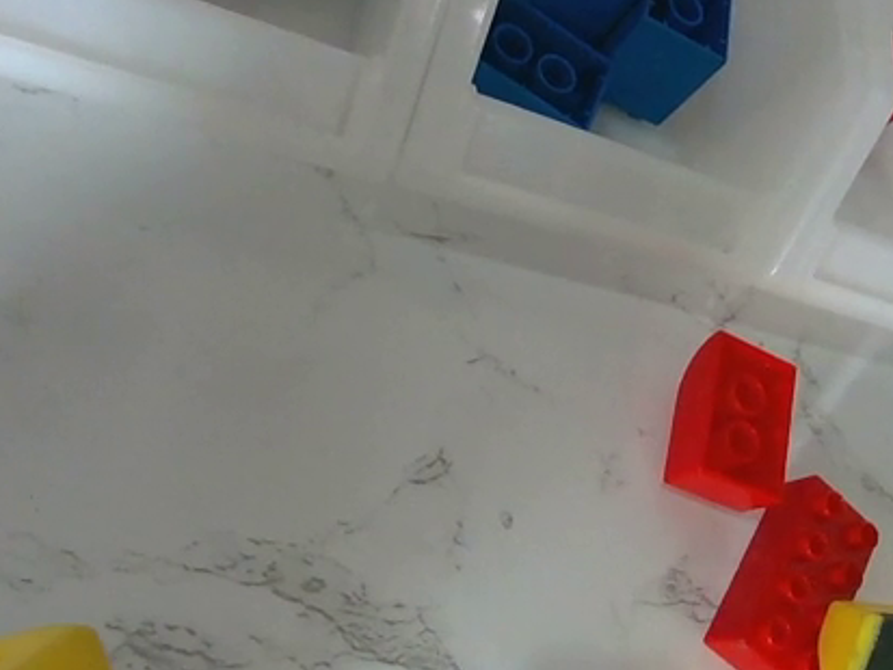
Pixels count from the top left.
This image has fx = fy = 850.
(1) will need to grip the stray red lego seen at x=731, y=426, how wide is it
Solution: 36 mm
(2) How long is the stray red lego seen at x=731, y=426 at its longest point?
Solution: 52 mm
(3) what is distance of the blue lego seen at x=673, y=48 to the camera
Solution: 263 mm
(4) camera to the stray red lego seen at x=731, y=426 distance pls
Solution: 259 mm
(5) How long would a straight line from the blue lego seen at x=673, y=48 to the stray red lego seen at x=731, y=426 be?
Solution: 119 mm
